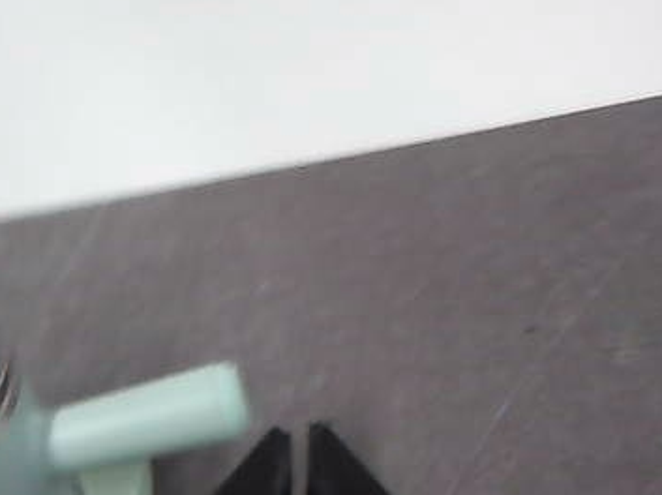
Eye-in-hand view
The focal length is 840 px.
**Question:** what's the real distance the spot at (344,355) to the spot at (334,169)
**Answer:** Around 0.263 m.

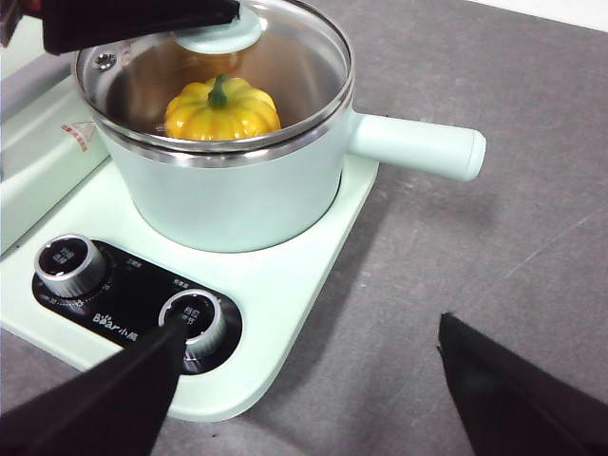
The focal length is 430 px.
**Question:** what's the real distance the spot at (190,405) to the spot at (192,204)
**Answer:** Around 0.106 m.

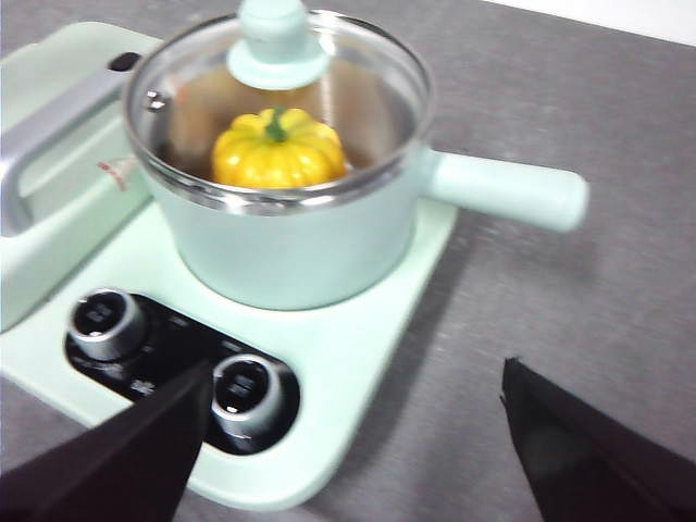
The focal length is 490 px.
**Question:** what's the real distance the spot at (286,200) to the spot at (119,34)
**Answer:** Around 0.291 m.

